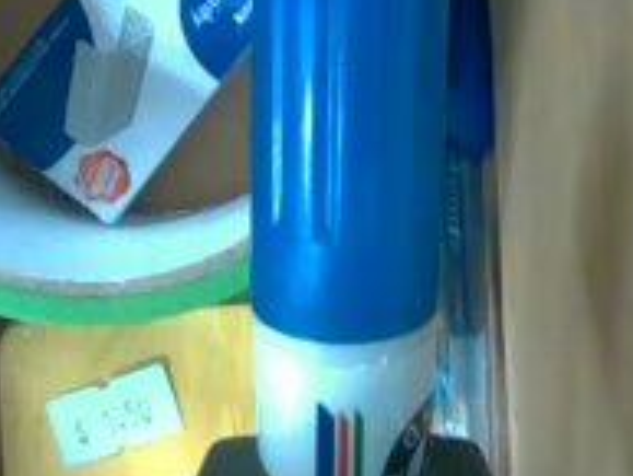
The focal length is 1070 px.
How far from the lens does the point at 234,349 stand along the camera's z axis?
184mm

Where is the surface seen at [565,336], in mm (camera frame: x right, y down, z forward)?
(30, 12, 130)

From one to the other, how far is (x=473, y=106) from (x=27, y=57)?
2.91 inches

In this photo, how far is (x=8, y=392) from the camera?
0.617 feet

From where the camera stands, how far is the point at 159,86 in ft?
0.57

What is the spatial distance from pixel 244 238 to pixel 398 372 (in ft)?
0.23

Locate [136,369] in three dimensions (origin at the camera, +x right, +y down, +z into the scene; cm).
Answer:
(-3.0, 2.2, 18.5)

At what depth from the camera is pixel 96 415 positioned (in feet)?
0.61

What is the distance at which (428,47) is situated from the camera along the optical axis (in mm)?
77

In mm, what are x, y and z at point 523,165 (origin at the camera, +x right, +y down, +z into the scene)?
(30, -11, 152)

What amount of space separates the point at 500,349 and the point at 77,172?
0.246 ft

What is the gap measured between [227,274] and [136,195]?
1.50 inches

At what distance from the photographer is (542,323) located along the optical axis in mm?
143

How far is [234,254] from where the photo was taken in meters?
0.15

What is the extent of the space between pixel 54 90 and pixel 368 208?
111 millimetres

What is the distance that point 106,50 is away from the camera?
0.570ft

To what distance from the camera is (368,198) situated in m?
0.08

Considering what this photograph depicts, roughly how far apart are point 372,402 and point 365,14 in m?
0.03
